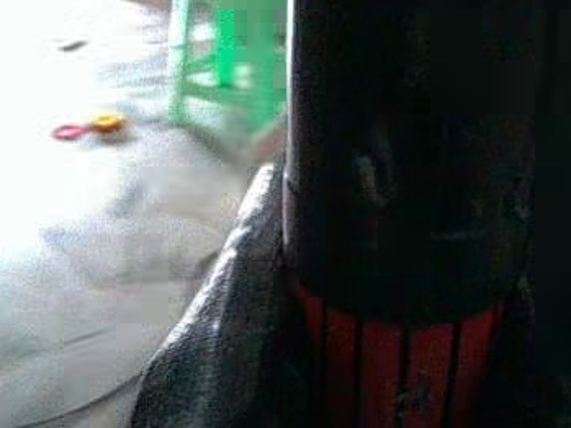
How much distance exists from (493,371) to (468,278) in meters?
0.013

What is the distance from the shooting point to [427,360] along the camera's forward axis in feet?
0.213

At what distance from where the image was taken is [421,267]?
6.1cm

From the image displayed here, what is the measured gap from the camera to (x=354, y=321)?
0.065m

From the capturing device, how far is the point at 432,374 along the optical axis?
0.066 m

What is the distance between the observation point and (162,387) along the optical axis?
2.41 inches

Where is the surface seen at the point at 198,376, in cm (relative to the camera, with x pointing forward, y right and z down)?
(6.0, -0.8, 1.4)

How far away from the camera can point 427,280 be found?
6.1 cm

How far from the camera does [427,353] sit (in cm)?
6.5

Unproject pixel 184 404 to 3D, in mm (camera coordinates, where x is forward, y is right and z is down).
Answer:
(59, -9, 16)

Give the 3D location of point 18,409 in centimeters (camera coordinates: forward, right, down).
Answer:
(99.4, -38.2, 28.1)

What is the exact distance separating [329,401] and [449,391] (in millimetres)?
13

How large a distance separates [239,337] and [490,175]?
0.027 meters

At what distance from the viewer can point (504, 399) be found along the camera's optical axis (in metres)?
0.066

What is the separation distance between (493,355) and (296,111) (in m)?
0.033

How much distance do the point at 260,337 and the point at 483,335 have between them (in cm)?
2.2

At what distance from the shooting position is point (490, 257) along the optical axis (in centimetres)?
6.2
